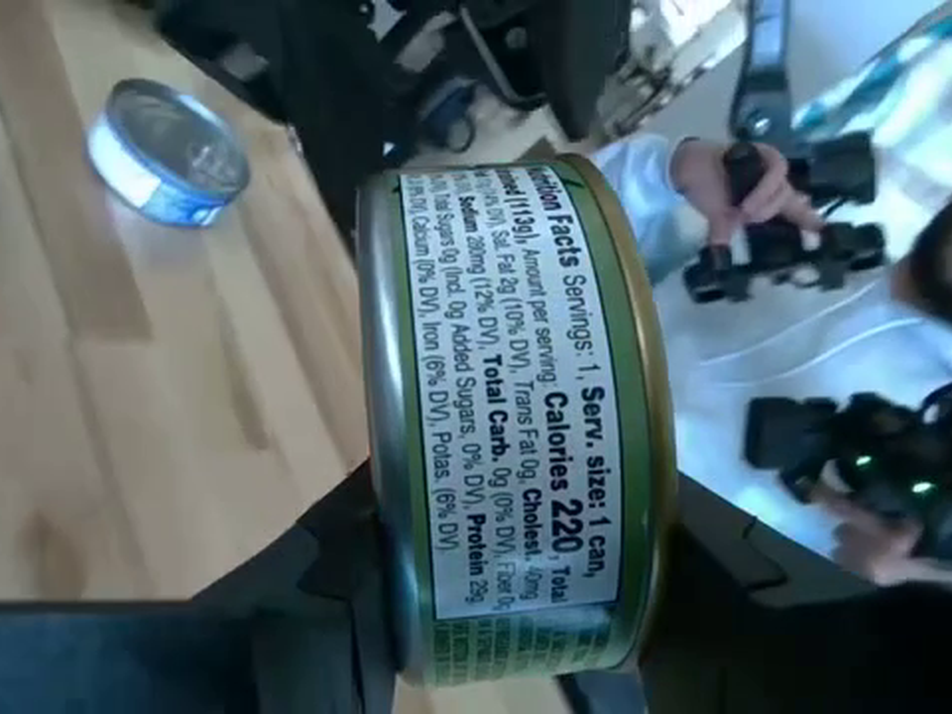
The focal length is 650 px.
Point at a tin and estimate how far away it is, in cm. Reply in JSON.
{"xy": [514, 363], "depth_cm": 7.2}
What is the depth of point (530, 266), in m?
0.08
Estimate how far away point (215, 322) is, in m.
0.35
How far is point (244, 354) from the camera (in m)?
0.35
